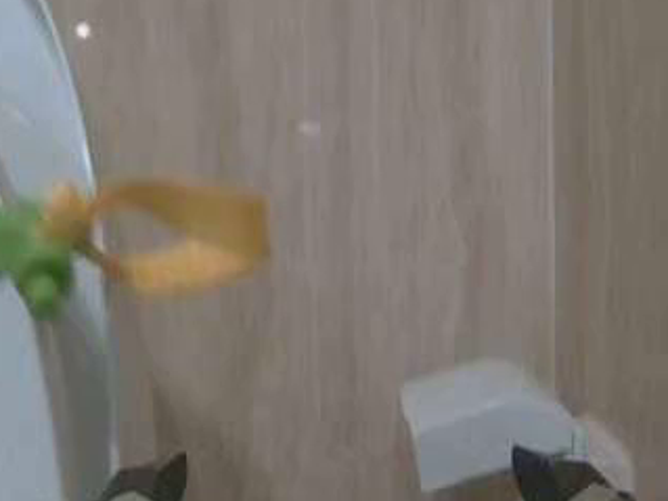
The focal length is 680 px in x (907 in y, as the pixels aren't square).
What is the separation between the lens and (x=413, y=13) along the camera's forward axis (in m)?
0.603

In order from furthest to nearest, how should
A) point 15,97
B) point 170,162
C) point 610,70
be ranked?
point 170,162 → point 610,70 → point 15,97

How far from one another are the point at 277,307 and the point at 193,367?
0.086 metres

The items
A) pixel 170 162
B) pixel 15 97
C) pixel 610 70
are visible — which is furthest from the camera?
pixel 170 162

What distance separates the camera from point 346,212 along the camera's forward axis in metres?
0.608

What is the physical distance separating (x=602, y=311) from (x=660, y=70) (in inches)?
6.07

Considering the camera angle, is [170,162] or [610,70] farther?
[170,162]

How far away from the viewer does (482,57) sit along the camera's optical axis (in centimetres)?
60.6

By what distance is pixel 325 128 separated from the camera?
1.984 feet

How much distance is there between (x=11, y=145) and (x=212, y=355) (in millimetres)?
352

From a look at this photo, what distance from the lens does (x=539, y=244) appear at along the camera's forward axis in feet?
2.001

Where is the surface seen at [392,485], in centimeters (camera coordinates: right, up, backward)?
(5.3, -15.9, -61.4)

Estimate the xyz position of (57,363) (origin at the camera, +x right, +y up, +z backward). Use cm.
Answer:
(-10.0, -3.0, -24.4)

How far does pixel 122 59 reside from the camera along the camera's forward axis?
597 mm

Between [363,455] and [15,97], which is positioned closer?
[15,97]

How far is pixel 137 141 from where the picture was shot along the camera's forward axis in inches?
23.64

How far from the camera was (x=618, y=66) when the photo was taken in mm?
488

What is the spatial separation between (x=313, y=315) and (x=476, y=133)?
190 millimetres

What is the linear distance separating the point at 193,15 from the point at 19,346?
402 mm

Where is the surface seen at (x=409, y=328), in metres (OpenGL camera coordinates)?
(0.067, -0.051, -0.611)

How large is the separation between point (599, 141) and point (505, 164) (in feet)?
0.327

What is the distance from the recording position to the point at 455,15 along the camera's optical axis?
60.4 cm
